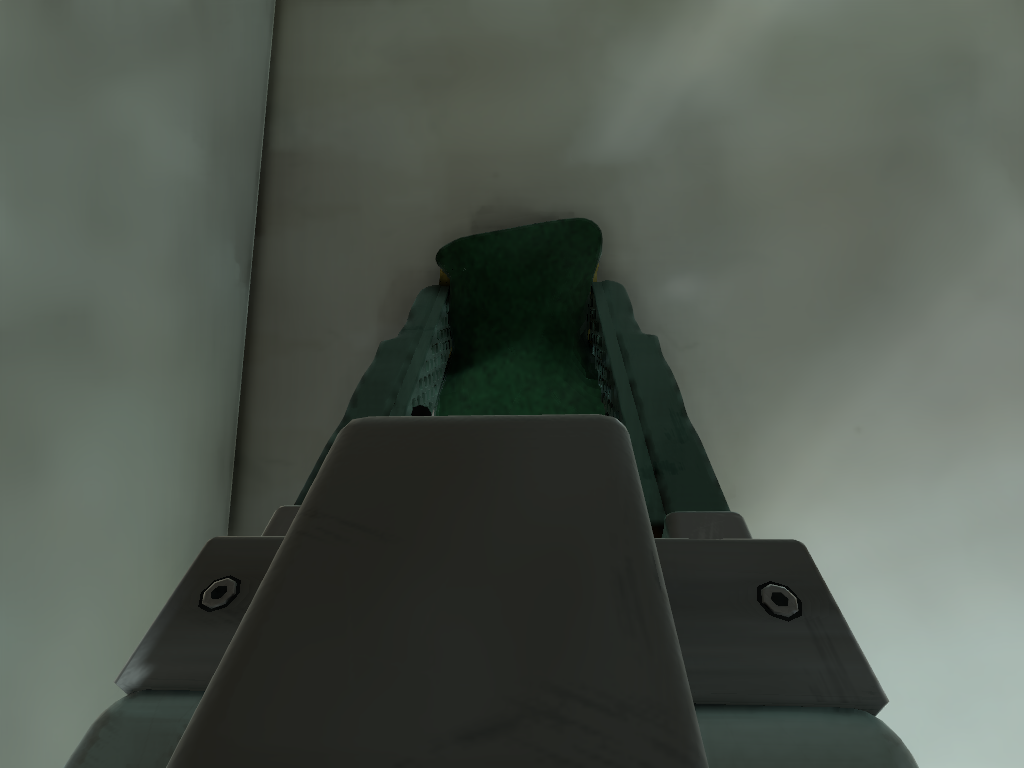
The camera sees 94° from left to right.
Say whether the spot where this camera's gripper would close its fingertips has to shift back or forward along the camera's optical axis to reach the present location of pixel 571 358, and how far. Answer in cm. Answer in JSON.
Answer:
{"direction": "back", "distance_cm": 2.0}

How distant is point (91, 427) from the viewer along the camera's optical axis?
0.121 meters

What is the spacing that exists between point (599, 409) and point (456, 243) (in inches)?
2.77

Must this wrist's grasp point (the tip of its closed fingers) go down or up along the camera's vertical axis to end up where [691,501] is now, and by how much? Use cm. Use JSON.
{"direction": "down", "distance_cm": 4.7}

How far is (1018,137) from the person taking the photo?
18.3 centimetres

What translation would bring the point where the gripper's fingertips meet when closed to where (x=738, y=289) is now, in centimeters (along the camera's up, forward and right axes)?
(0.8, 1.3, 8.1)

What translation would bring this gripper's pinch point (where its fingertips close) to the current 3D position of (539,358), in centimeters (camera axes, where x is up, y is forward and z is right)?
(-1.9, -2.1, 0.5)

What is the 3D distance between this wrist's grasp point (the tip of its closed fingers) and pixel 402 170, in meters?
0.083

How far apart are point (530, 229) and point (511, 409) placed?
0.059 metres

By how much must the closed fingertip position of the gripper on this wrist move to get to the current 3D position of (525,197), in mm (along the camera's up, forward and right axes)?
(47, 25, 2)

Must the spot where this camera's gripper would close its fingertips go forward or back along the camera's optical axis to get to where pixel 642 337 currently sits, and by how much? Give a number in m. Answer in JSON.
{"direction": "back", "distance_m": 0.040}

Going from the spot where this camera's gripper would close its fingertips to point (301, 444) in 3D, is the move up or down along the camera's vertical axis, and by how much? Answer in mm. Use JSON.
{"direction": "down", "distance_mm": 50}

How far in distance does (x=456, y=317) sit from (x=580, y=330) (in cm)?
3.9

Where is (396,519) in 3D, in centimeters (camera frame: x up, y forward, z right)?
(-1.1, 4.0, -1.0)

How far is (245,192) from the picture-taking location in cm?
18.8

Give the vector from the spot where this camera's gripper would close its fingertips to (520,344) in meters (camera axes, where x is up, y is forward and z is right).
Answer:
(-0.015, -0.020, -0.001)

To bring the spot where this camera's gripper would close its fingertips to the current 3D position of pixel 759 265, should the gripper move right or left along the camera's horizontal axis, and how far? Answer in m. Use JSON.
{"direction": "right", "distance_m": 0.090}

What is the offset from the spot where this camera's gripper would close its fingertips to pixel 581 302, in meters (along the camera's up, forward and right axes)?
(-0.001, -0.015, 0.019)

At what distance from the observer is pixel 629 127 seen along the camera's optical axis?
0.636 feet

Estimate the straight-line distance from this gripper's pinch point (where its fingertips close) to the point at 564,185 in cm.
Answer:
6.0
